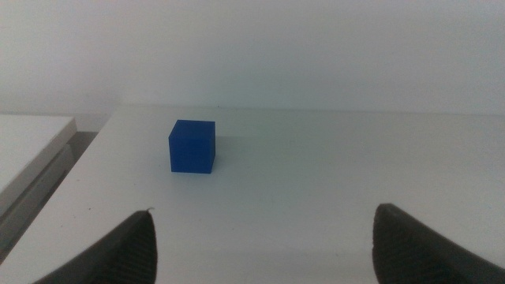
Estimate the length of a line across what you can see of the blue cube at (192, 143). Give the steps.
Real size: about 6.8 cm
Opposite edges: (192, 121), (192, 172)
Size in pixels = 172 - 121 = 51 px
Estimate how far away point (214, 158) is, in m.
0.482
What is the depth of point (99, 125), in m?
0.657
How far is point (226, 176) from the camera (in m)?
0.455
